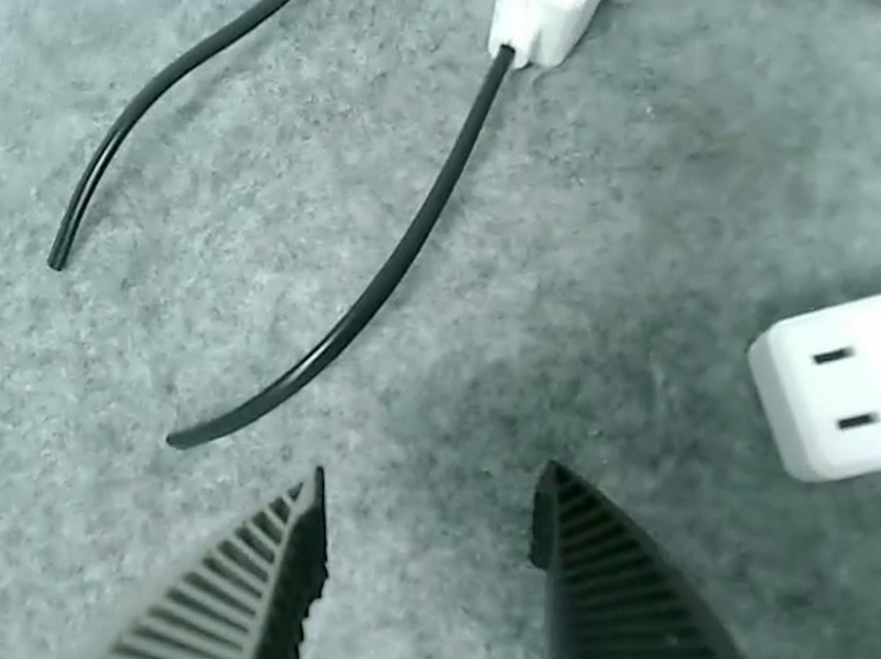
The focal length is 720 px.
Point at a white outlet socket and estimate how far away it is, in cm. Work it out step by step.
Location: (848, 400)
Edge pixels: (827, 308), (868, 471)
Apparent span = sqrt((868 - 827)^2 + (471 - 308)^2) = 168 px
Real span ≈ 3.0 cm
Depth = focal length * real span / apparent span = 720 * 3.0 / 168 = 12.9 cm
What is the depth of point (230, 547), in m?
0.10
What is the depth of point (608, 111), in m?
0.17
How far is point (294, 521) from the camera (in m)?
0.11
